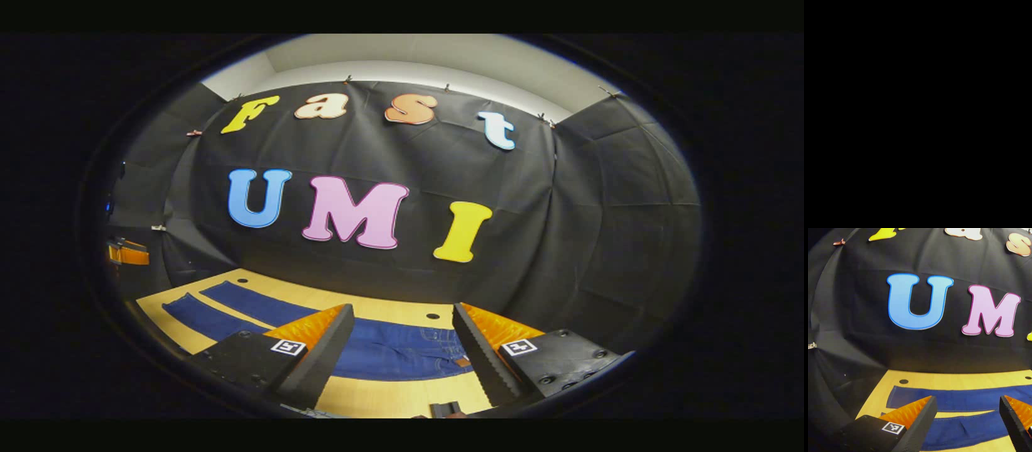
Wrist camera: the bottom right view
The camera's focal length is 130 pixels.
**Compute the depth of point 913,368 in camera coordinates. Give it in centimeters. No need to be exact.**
79 centimeters, roughly.

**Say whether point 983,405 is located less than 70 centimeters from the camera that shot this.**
yep

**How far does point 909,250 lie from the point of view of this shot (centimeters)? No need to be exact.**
That's 53 centimeters.

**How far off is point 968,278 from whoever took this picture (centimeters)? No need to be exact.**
54 centimeters from the camera.

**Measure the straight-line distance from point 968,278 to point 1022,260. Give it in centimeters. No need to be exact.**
My estimate is 42 centimeters.

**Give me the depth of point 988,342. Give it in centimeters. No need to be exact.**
About 66 centimeters from the camera.

